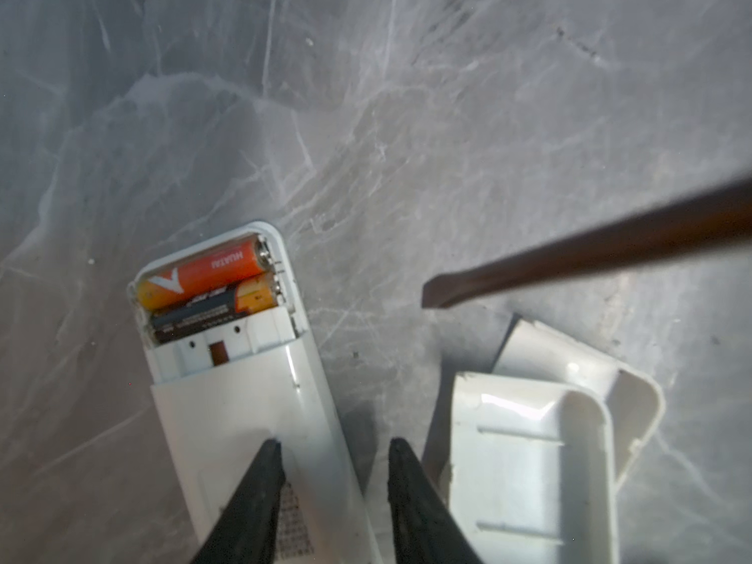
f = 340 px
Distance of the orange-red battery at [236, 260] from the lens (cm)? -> ~10.1 cm
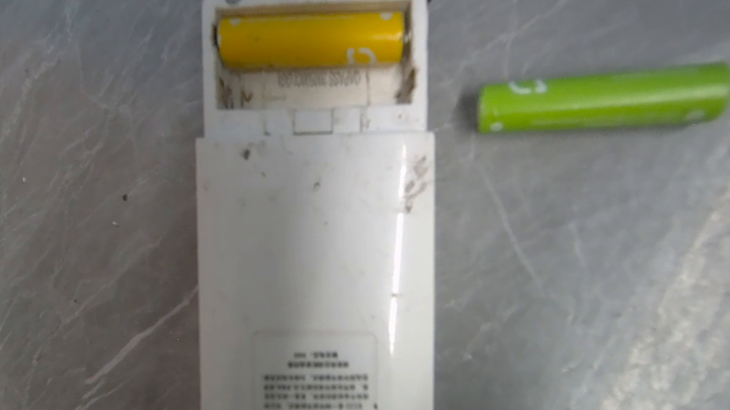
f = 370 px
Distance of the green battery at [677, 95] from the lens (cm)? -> ~7.1 cm
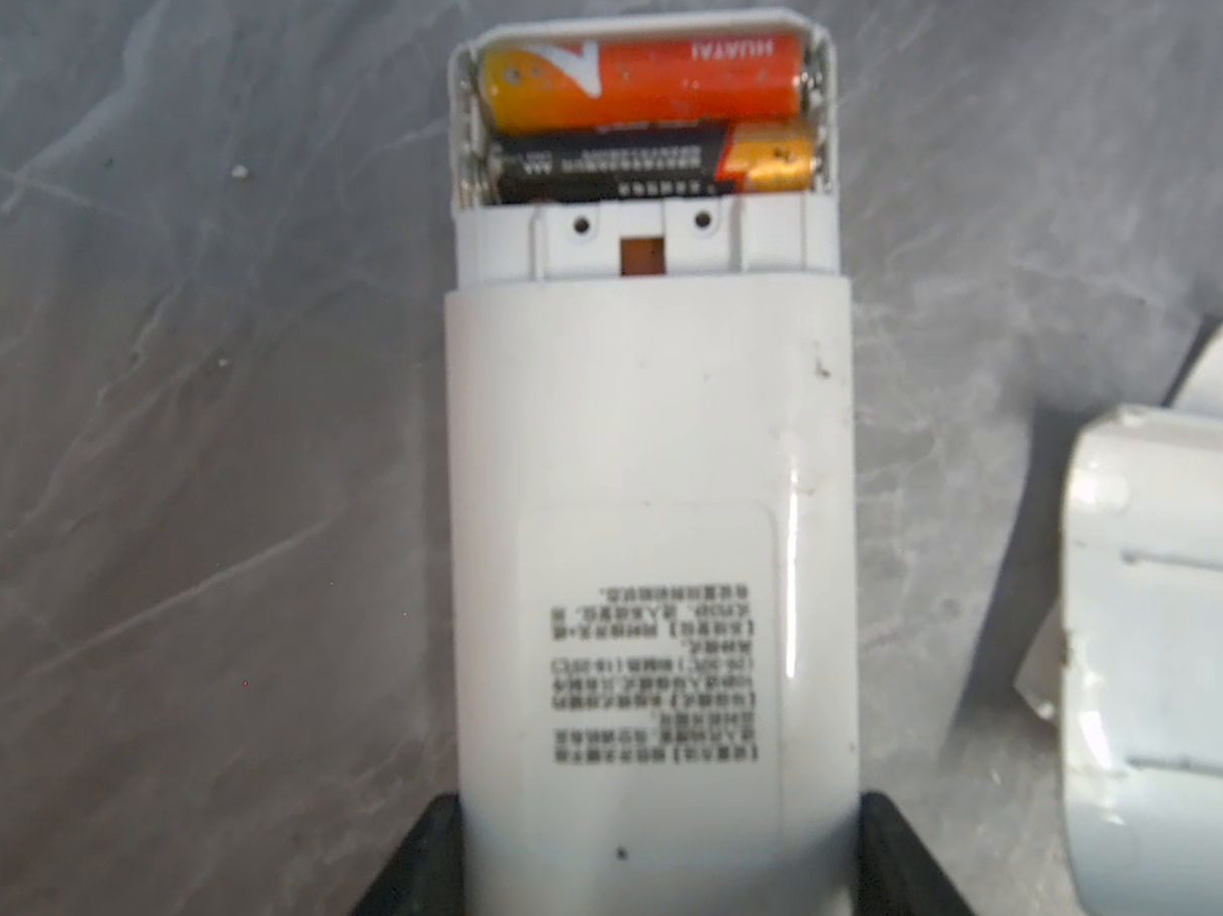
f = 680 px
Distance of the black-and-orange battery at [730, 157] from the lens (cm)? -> ~8.9 cm
